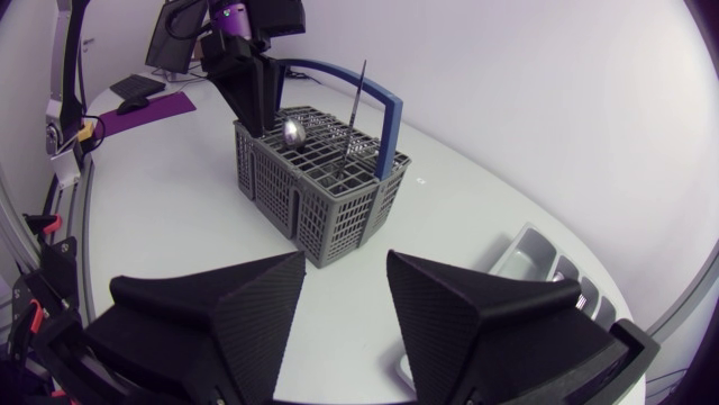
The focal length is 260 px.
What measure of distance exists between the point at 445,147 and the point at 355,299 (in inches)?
22.66

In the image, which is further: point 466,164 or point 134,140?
point 466,164

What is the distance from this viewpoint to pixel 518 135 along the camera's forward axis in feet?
1.901

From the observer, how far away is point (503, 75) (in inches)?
21.72

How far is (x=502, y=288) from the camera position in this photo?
0.058 meters

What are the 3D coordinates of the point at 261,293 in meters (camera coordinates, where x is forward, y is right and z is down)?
(0.072, -0.028, 0.032)

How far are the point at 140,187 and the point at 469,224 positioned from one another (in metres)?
0.611

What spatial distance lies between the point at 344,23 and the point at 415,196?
0.783m

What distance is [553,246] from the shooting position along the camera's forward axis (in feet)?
1.104

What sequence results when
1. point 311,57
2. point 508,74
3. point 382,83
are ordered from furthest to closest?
point 311,57
point 382,83
point 508,74

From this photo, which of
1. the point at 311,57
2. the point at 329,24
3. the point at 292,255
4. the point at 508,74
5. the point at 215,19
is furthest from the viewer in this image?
the point at 311,57

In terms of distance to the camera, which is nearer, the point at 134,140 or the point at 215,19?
the point at 215,19

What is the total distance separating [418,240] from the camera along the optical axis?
38.6 cm

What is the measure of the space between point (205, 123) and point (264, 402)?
0.665 m

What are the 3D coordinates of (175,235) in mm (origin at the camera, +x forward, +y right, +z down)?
(294, -243, 65)

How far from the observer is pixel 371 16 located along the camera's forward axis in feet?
2.514

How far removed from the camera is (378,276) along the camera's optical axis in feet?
1.041

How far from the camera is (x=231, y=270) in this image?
7.5 cm

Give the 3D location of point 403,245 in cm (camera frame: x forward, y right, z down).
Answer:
(37.0, 8.2, 8.4)

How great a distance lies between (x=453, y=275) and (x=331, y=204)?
0.588 feet

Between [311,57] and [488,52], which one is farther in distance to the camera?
[311,57]

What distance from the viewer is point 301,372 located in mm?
200

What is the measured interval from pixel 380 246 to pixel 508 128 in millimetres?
524
